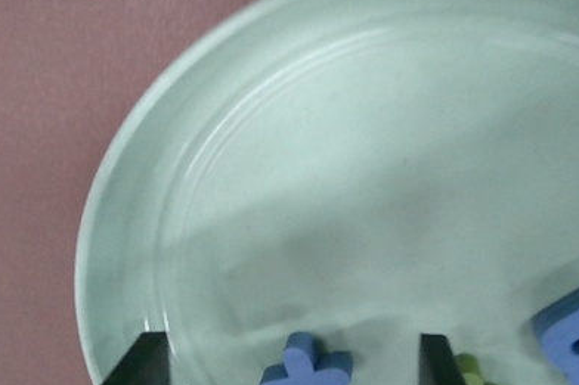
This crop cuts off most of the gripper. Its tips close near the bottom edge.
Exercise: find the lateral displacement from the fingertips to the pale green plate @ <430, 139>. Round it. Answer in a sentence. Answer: The left/right displacement of the pale green plate @ <430, 139> relative to the tool tip is 0.04 metres to the right.
